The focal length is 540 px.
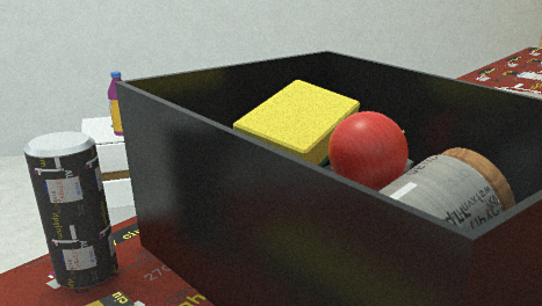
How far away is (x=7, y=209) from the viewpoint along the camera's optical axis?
2.455 m

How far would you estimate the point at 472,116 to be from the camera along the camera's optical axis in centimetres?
50.7

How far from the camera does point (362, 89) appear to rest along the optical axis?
621 millimetres

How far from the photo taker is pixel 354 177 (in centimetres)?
38.3

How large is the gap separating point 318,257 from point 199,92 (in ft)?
0.927

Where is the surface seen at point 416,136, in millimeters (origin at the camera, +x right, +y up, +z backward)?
(157, 19, -572)

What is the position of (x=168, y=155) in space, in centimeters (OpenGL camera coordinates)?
(-8.3, -0.3, -46.8)

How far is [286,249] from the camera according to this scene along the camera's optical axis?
36.0cm

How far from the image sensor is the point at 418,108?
0.560 metres

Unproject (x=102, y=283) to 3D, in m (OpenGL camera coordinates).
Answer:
(-0.151, -0.120, -0.512)

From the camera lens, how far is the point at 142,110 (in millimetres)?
487

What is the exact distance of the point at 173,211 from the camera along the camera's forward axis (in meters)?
0.491

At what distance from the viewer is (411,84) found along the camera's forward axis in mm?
561
